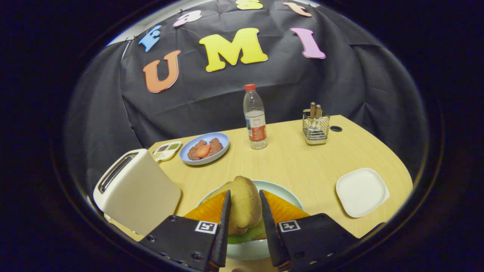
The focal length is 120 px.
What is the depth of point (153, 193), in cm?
15.8
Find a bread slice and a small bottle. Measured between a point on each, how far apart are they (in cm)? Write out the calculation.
Bread slice: pixel (246, 210), depth ≈ 10.2 cm
Small bottle: pixel (254, 114), depth ≈ 35.2 cm
Offset across the image ≈ 16.5 cm
Depth offset = 35.2 − 10.2 = 25.0 cm
Total distance = √(offset across the image² + depth offset²) = √(16.5² + 25.0²) = 30.0 cm
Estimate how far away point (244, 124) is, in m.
0.727
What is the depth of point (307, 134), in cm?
37.6
